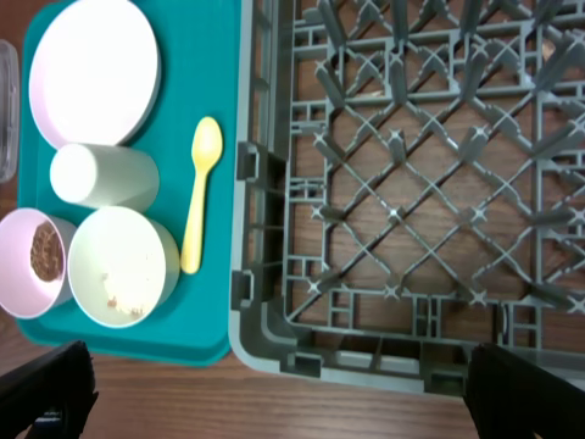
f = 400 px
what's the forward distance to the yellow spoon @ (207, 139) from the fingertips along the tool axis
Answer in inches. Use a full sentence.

Looking down the gripper's axis, the fingertips are behind the yellow spoon @ (207, 139) by 12.9 in.

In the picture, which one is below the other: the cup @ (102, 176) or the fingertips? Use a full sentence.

The fingertips appear below the cup @ (102, 176) in the picture.

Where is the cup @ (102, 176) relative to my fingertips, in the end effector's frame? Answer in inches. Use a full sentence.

The hand-frame displacement from the fingertips to the cup @ (102, 176) is 6.5 in left, 1.8 in down and 10.9 in forward.

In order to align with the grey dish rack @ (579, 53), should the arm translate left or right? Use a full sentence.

For alignment with the grey dish rack @ (579, 53), the direction of travel is right.

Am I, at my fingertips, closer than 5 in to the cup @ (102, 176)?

no

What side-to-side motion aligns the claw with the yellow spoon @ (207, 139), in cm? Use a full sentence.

Relative to the jaws, the side-to-side position of the yellow spoon @ (207, 139) is 7.5 cm left.

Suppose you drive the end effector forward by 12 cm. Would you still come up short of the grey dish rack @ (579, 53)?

yes

